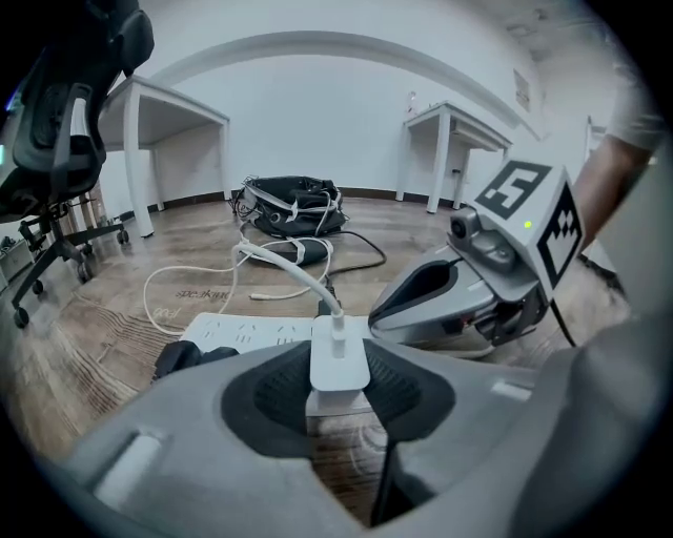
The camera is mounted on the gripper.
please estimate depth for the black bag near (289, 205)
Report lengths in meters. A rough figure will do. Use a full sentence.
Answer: From the lens, the black bag near (289, 205) is about 0.41 m away.
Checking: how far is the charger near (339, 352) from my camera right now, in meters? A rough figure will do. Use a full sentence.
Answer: The range from the camera to the charger near (339, 352) is 0.09 m.
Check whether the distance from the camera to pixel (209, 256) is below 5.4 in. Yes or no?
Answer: No
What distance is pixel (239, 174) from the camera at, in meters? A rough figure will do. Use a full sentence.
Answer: The z-distance from the camera to pixel (239, 174) is 1.21 m.
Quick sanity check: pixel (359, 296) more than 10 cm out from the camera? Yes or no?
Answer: Yes
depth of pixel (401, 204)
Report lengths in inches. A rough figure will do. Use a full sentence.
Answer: The camera sees pixel (401, 204) at a depth of 48 in.
